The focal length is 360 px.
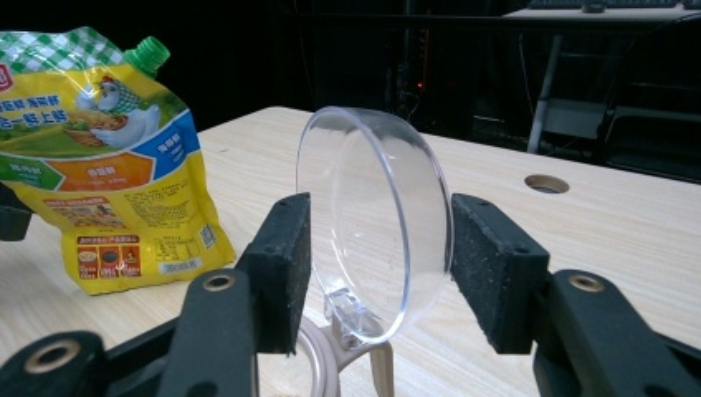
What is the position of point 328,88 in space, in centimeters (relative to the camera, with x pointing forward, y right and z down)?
(173.5, -10.5, -53.0)

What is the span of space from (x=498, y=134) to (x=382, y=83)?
0.73 metres

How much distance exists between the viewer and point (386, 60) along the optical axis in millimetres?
1736

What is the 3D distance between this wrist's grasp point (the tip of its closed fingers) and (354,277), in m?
0.04

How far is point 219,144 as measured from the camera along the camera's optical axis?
22.77 inches

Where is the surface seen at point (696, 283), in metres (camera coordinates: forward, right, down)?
(0.290, 0.281, 0.069)

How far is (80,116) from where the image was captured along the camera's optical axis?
0.22 metres

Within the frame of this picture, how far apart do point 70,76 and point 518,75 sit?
1945mm

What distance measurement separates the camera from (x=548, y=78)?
4.834ft

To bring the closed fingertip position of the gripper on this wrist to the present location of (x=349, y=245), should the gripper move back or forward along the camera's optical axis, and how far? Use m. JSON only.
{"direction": "forward", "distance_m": 0.032}

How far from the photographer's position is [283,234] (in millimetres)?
79

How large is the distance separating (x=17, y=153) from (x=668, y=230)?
1.791 feet

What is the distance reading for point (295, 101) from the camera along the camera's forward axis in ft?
5.20

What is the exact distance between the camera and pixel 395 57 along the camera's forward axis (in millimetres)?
1972

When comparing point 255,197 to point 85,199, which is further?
point 255,197

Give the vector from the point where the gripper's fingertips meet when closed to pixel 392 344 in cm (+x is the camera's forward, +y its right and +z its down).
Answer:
(13.8, 2.1, 9.6)

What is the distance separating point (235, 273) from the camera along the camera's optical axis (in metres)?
0.07

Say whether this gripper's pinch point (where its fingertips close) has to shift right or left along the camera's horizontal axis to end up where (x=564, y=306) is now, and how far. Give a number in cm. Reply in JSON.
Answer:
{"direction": "right", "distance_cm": 2.8}

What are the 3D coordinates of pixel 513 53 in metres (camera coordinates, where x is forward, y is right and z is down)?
(1.755, 0.803, -0.710)

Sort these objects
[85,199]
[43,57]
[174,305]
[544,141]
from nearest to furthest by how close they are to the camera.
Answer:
[43,57] → [85,199] → [174,305] → [544,141]

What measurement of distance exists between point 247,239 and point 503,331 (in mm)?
316

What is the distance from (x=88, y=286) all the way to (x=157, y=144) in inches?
5.72

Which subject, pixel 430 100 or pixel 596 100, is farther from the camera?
pixel 430 100

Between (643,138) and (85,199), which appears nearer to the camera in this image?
(85,199)

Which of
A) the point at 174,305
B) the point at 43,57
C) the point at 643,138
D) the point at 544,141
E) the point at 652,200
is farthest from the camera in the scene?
the point at 544,141

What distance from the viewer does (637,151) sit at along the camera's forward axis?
1007mm
